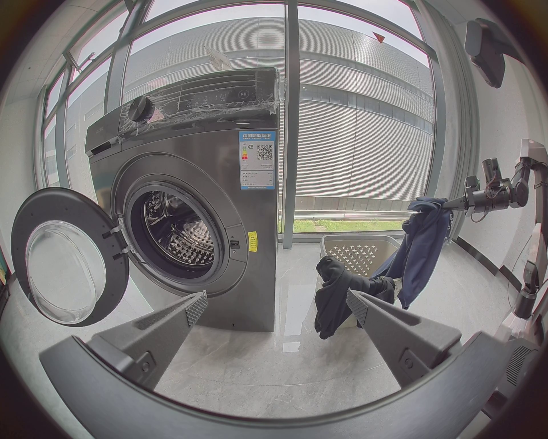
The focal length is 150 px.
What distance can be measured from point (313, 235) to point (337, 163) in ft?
1.955

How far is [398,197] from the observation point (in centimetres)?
114.8

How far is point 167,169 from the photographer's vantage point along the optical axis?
0.897 ft

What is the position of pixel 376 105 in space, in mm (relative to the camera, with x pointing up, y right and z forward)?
(868, 781, 814)

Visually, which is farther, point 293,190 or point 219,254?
point 293,190

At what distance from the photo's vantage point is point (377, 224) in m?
1.270

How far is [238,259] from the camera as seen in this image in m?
0.364

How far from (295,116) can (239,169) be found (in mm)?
725

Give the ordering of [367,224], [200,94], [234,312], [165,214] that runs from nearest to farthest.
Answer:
[200,94]
[234,312]
[165,214]
[367,224]

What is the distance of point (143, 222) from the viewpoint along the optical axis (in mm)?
398

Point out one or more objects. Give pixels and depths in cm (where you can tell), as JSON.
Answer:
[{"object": "drum", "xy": [177, 231]}, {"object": "washing machine", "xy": [199, 189], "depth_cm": 29.3}]

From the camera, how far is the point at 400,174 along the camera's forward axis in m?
1.051

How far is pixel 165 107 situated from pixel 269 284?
19.33 inches

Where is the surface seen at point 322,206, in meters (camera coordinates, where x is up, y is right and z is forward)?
(0.101, 0.395, 1.165)

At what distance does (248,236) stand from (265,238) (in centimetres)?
3.8

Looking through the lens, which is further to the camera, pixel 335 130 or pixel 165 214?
pixel 335 130

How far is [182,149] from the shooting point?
25.0 cm

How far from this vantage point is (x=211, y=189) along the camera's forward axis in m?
0.291
